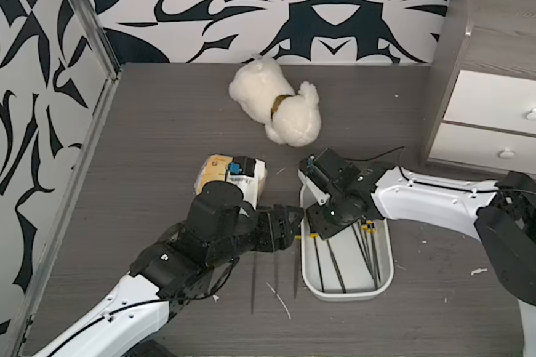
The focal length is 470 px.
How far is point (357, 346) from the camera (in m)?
0.809
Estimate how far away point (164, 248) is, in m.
0.598
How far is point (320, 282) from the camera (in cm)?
87.5
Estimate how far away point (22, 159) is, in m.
0.906
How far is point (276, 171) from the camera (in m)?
1.025
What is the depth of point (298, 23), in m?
1.170
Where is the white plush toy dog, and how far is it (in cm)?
(292, 117), 101.7 cm
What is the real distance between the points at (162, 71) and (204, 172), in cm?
39.4
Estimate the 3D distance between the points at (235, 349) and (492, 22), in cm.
75.2
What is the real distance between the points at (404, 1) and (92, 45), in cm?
77.9
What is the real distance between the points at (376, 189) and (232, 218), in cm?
20.5
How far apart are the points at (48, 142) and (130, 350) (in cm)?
63.0
